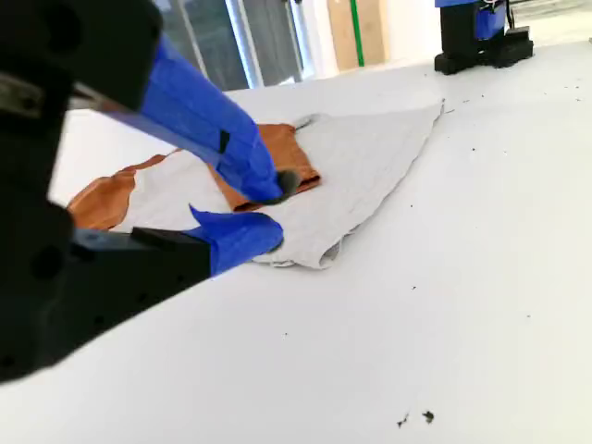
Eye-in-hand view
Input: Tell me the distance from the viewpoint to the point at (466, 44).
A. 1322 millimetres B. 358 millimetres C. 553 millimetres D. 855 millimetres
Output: C
